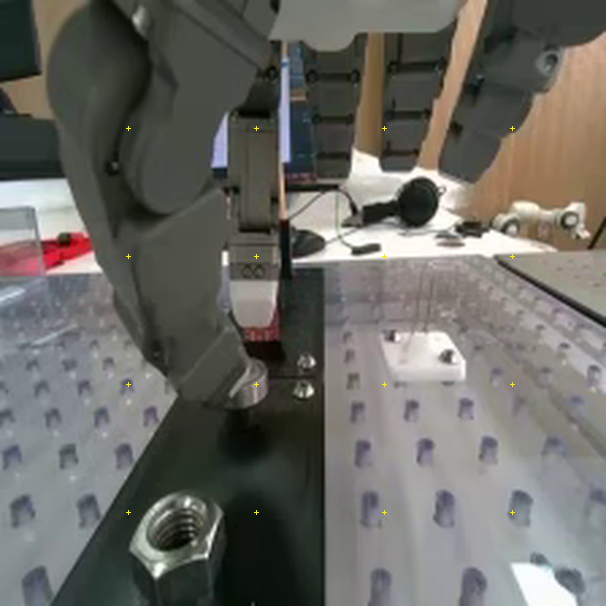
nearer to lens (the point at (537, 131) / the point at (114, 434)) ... The point at (114, 434).
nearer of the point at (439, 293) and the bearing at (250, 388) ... The bearing at (250, 388).
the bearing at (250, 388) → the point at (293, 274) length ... 0.21 meters.
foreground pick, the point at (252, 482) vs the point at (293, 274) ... The point at (252, 482).
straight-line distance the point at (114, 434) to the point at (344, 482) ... 0.10 meters.
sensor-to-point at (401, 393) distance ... 0.18 meters.
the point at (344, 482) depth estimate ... 0.13 meters.
